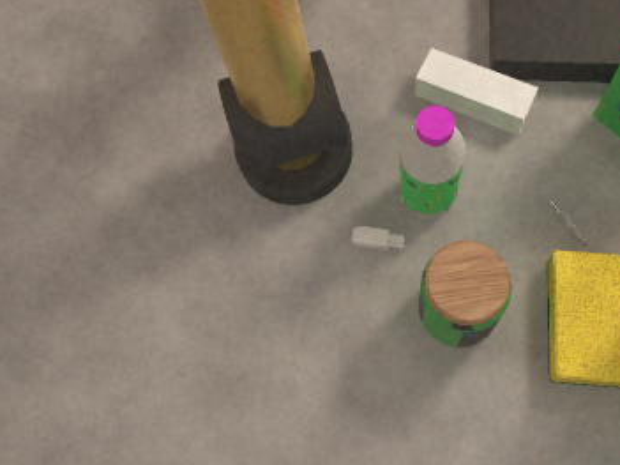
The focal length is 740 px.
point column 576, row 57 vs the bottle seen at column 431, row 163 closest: bottle seen at column 431, row 163
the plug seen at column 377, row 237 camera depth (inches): 28
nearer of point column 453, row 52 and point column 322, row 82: point column 322, row 82
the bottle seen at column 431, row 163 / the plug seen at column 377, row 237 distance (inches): 5
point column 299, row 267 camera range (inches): 28
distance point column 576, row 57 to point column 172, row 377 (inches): 19
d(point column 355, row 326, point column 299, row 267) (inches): 3
